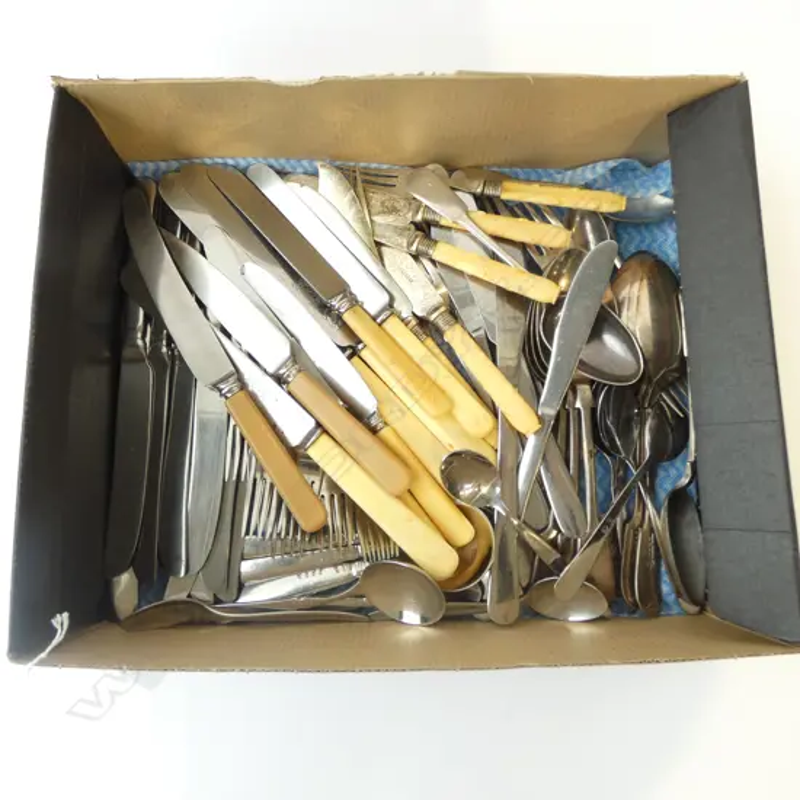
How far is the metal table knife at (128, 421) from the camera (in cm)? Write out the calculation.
Opposite edges: (139, 306), (118, 577)
Actual size parallel to the image plane ≈ 16.4 cm
Apparent size = sqrt((139 - 118)^2 + (577 - 306)^2) = 272 px
Focal length ≈ 710 px
Distance from the camera = focal length * actual size / apparent size = 710 * 16.4 / 272 = 42.8 cm
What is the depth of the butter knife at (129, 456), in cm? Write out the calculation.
Opposite edges: (138, 305), (117, 577)
Actual size parallel to the image plane ≈ 16.5 cm
Apparent size = sqrt((138 - 117)^2 + (577 - 305)^2) = 273 px
Distance from the camera = focal length * actual size / apparent size = 710 * 16.5 / 273 = 42.9 cm
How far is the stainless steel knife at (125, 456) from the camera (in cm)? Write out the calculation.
Opposite edges: (142, 308), (121, 574)
Actual size parallel to the image plane ≈ 16.1 cm
Apparent size = sqrt((142 - 121)^2 + (574 - 308)^2) = 267 px
Distance from the camera = focal length * actual size / apparent size = 710 * 16.1 / 267 = 42.8 cm
